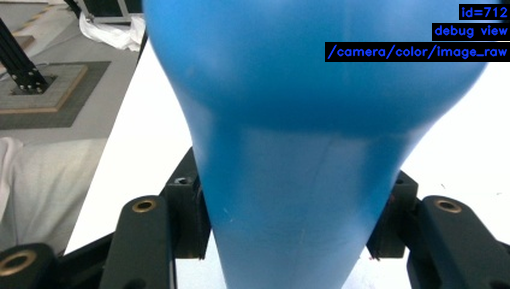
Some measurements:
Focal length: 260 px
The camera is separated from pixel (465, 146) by 9 inches.
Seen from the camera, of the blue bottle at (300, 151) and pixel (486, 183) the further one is pixel (486, 183).
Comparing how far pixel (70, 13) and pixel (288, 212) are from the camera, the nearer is pixel (288, 212).
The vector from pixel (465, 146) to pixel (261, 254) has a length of 10 inches.
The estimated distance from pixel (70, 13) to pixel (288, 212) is 108 inches.
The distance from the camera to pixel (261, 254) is 3 inches.
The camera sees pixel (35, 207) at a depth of 14 inches.
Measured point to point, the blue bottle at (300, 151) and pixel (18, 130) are 61 inches apart.
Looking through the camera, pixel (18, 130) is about 46 inches away.
